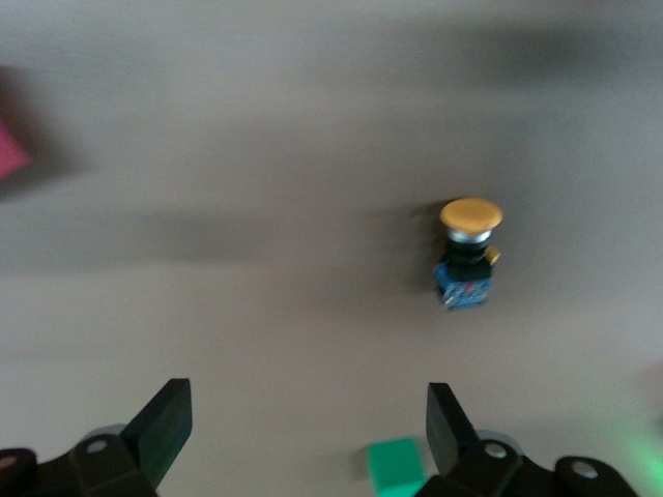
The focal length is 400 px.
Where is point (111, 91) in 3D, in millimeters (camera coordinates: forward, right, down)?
(223, -125, -91)

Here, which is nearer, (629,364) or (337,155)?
(337,155)

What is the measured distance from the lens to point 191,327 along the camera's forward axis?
0.312m

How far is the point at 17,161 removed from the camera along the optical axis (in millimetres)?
222

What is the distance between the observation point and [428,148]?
268mm

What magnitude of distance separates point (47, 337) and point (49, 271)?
0.059 metres

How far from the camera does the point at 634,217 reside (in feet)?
1.059

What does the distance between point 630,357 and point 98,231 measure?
50.0cm

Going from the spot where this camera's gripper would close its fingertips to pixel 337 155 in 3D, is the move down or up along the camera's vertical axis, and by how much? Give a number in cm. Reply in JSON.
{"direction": "up", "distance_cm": 12.5}

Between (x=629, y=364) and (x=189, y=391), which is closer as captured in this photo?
(x=189, y=391)

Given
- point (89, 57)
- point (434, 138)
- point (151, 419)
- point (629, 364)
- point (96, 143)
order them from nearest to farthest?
point (151, 419), point (89, 57), point (96, 143), point (434, 138), point (629, 364)

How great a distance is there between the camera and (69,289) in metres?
0.280

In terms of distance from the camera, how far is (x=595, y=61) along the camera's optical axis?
0.837 feet

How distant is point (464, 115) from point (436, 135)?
0.021m

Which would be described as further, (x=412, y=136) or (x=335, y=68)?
(x=412, y=136)

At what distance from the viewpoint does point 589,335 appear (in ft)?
1.266

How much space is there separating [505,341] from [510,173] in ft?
0.545

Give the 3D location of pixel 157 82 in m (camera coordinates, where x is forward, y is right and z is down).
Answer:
(0.225, -0.100, -0.096)

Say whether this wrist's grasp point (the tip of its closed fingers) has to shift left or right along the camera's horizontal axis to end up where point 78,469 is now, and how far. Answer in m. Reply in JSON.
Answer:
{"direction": "left", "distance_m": 0.051}

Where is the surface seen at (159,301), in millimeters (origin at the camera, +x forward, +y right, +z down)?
(295, -130, 36)

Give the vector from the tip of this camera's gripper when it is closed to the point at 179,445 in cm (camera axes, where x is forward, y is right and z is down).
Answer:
(-2.2, -4.5, 0.7)

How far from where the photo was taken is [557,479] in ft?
0.319

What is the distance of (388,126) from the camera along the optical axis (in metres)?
0.257

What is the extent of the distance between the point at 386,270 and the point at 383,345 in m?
0.077

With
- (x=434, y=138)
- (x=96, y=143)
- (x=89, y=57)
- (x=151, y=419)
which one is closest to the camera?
(x=151, y=419)

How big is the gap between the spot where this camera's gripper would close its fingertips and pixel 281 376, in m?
0.196

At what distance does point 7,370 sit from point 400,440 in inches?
14.10
